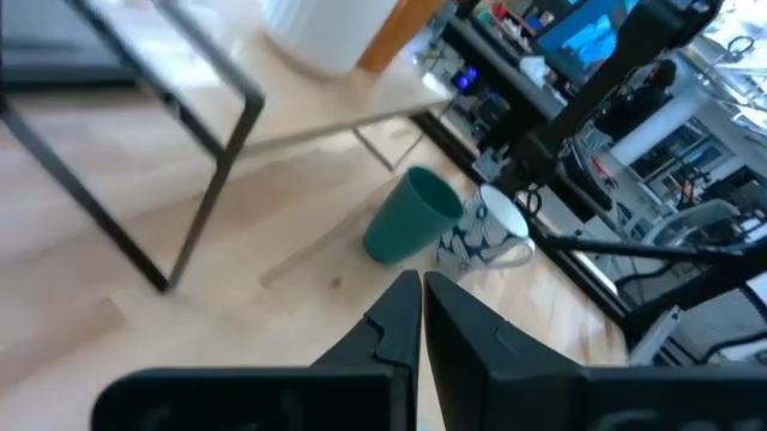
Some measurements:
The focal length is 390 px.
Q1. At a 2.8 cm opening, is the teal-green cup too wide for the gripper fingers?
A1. Yes

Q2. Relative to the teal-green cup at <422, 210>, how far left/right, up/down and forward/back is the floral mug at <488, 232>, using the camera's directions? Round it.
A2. 9 cm to the right, 2 cm down, 9 cm forward

